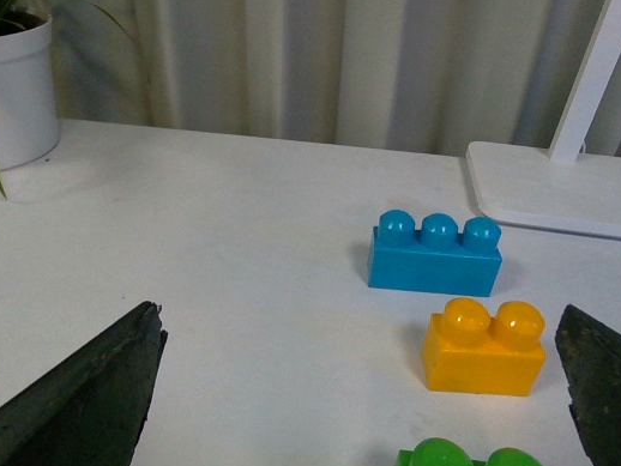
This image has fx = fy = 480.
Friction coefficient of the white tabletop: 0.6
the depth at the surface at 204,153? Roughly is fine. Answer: Depth: 59 centimetres.
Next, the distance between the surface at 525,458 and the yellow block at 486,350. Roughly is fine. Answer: 8 centimetres or so.
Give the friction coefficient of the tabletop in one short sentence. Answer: The tabletop's friction coefficient is 0.6.
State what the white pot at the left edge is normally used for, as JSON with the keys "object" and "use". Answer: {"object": "white pot", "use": "holding a plant"}
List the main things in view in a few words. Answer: Toy blocks, white pot with plant, white stand, curtain, gripper fingers
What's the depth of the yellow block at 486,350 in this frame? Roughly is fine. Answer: About 29 centimetres.
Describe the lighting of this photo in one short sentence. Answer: The scene is lit by soft, fairly even light with only faint shadows.
